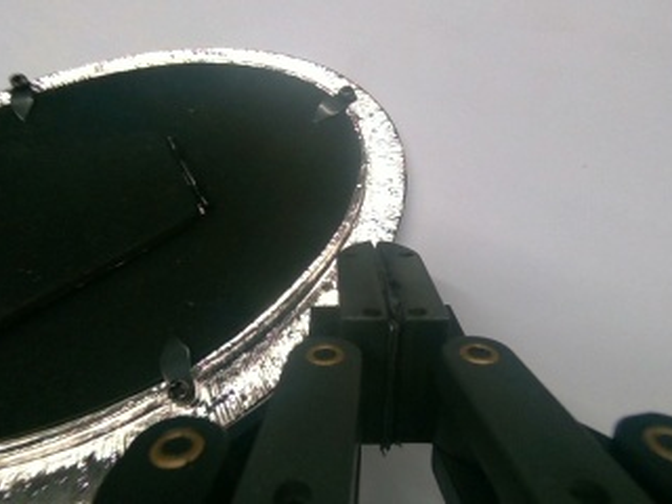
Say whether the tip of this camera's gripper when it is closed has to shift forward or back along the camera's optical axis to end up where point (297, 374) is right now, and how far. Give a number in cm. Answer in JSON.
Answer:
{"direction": "back", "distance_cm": 4.7}

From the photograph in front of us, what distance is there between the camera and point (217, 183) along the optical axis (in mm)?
166

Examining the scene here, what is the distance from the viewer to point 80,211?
0.166 metres

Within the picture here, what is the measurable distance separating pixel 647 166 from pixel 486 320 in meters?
0.088

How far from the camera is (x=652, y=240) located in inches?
5.62

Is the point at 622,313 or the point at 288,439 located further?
the point at 622,313

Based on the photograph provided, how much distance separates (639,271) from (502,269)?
4.1 centimetres

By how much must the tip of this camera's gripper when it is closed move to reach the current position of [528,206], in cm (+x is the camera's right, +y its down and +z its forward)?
(5.5, -2.1, 3.8)

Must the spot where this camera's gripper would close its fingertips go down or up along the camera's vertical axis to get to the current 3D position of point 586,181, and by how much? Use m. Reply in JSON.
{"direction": "up", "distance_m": 0.030}

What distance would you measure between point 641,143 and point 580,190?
0.117 feet

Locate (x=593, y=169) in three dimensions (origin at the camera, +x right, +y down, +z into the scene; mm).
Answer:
(89, -29, 158)

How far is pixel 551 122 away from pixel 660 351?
9.0cm

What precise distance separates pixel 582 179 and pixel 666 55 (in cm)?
8.8

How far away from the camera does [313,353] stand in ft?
0.234

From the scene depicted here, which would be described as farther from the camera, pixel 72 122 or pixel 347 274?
pixel 72 122

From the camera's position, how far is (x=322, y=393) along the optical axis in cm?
6.2

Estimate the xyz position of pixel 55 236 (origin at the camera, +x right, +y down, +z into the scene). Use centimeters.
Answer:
(-9.9, -0.6, 16.0)

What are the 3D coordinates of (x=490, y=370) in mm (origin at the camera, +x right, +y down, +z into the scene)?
(22, 17, 66)

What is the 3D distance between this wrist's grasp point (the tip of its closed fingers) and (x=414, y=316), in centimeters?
3.6

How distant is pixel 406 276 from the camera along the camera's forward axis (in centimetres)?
9.0

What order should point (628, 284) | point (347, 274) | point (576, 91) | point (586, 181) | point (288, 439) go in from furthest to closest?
point (576, 91)
point (586, 181)
point (628, 284)
point (347, 274)
point (288, 439)

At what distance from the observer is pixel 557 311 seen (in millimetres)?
130

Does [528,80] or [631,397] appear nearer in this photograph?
[631,397]

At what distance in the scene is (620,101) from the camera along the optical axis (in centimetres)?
17.7

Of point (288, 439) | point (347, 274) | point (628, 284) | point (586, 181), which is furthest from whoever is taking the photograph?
point (586, 181)

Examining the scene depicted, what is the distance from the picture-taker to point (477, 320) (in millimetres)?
130

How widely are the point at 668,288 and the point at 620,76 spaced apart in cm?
9.9
